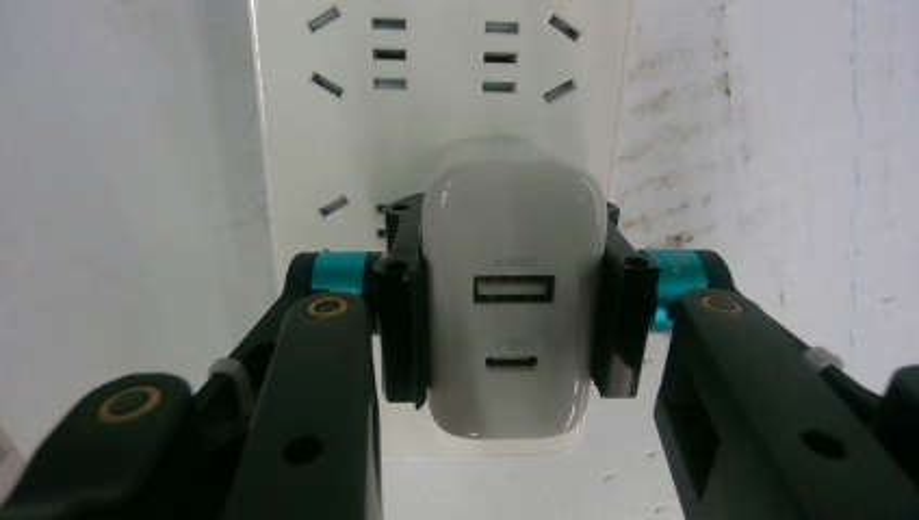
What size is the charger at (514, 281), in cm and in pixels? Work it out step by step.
Actual size ≈ 4.4 cm
Edge pixels: (514, 159), (514, 438)
Size in the image = 438 - 159 = 279 px
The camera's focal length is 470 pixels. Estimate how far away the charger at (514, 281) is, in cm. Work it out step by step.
Depth = focal length × actual size / size in the image = 470 × 4.4 / 279 = 7.4 cm
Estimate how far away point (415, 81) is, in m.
0.11
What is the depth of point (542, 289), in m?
0.07
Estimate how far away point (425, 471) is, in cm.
17.9
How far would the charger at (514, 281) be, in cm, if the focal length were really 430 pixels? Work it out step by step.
Depth = focal length × actual size / size in the image = 430 × 4.4 / 279 = 6.8 cm
